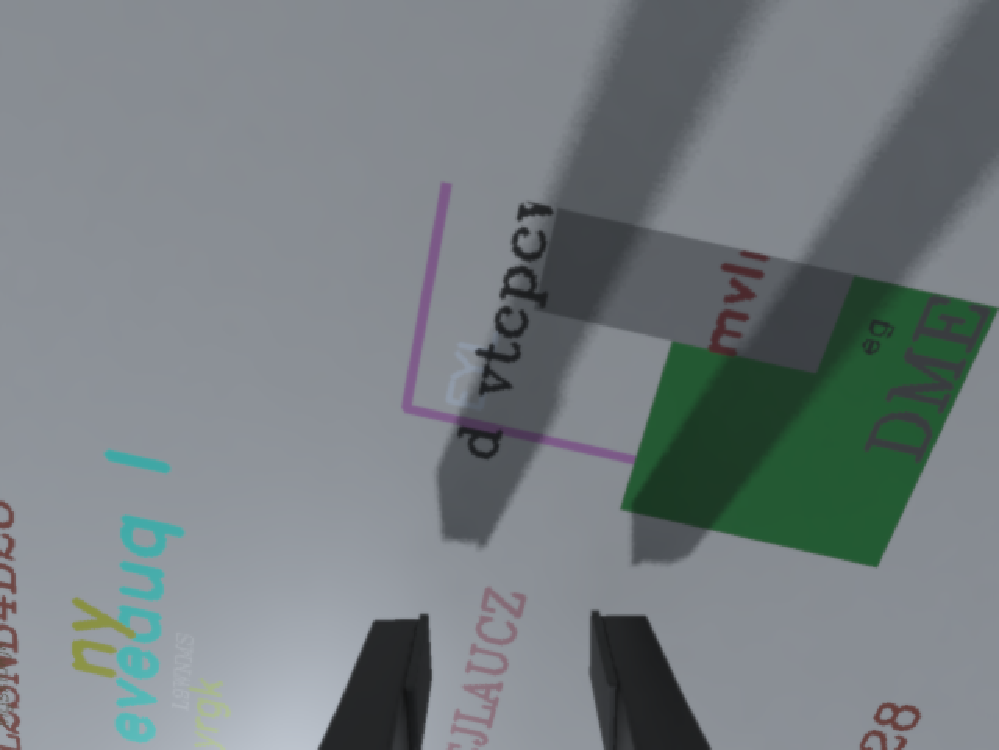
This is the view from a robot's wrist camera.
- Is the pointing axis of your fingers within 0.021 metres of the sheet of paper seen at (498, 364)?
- No.
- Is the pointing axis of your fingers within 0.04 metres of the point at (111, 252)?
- No.
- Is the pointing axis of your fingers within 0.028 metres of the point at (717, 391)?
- No.
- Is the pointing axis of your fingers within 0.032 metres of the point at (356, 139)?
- No.
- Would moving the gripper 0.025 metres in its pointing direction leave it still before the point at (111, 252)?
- No.
